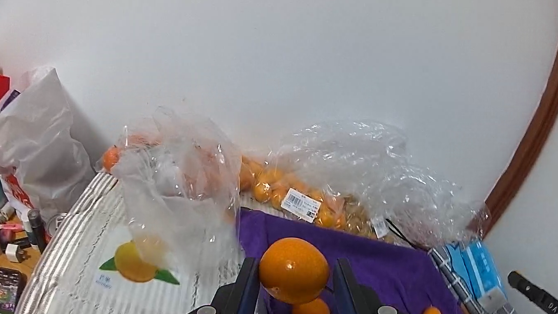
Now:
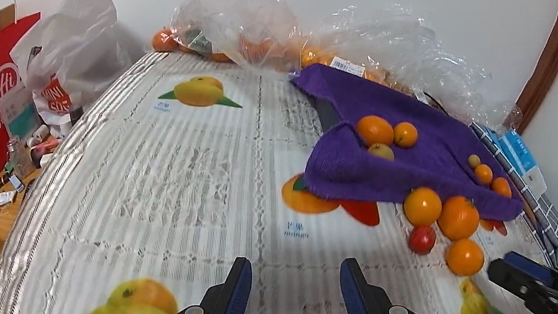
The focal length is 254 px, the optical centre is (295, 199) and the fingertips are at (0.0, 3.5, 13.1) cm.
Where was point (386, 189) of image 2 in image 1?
out of view
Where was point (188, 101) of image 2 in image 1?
[128, 275]
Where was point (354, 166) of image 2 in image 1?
out of view
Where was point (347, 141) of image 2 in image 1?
out of view
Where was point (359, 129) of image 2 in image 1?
out of view
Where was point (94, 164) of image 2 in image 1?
out of view
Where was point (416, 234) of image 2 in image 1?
out of view
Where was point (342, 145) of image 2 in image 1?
out of view
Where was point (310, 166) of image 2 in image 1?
out of view
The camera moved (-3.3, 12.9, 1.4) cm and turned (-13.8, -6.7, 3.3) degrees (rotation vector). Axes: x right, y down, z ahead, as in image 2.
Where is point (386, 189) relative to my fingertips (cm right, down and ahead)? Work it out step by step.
In image 1: out of view, so can't triangulate
Depth ≈ 20.2 cm
Right of the camera ≈ 7.5 cm
Down from the camera ≈ -0.9 cm
Offset = (right, down, depth) - fingertips = (7.5, -0.9, 20.2) - (0.0, 3.5, 13.1) = (7.5, -4.4, 7.1) cm
Between the fingers? no
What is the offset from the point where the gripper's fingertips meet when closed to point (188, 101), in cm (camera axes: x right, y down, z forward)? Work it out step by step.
In image 1: (128, 275)
Lens distortion: too large to triangulate
Depth ≈ 22.4 cm
Right of the camera ≈ -10.8 cm
Down from the camera ≈ -9.8 cm
Offset = (right, down, depth) - fingertips = (-10.8, -9.8, 22.4) - (0.0, 3.5, 13.1) = (-10.8, -13.3, 9.3) cm
Between the fingers? no
